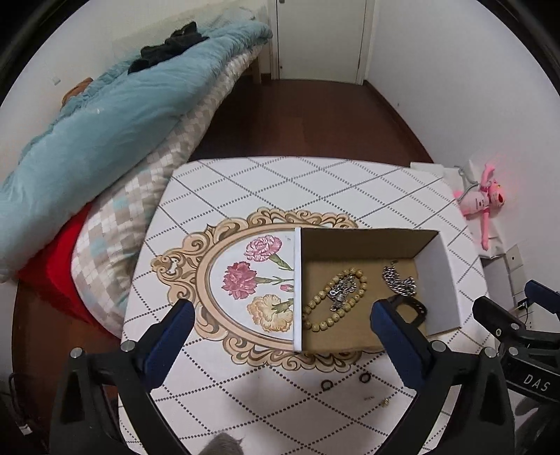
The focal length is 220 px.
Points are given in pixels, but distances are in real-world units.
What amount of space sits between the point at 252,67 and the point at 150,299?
2.080 meters

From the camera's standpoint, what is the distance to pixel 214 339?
22.1cm

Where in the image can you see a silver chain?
[399,282]

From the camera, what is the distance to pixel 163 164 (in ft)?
1.266

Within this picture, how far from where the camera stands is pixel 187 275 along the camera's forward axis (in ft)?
0.856

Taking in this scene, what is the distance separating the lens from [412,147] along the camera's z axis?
1.122 meters

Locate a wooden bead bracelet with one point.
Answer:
(319, 317)

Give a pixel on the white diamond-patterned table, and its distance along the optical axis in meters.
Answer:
(280, 196), 0.325 meters

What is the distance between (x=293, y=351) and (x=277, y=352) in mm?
17

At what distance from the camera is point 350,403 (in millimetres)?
178

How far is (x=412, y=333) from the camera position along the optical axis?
72 mm

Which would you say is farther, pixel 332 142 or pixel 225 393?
pixel 332 142

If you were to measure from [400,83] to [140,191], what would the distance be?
1.695 m

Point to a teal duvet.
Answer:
[105, 123]

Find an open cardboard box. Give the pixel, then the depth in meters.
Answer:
(434, 280), 0.212 meters

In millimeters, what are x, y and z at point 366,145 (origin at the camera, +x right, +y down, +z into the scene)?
(498, -540, 1109)

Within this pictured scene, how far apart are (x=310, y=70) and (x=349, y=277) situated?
218.6 cm

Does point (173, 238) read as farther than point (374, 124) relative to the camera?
No

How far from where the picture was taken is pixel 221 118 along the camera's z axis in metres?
1.278

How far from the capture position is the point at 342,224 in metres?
0.297

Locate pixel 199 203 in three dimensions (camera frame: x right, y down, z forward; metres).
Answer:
(-0.131, -0.055, 0.323)

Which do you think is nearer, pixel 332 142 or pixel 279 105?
pixel 332 142
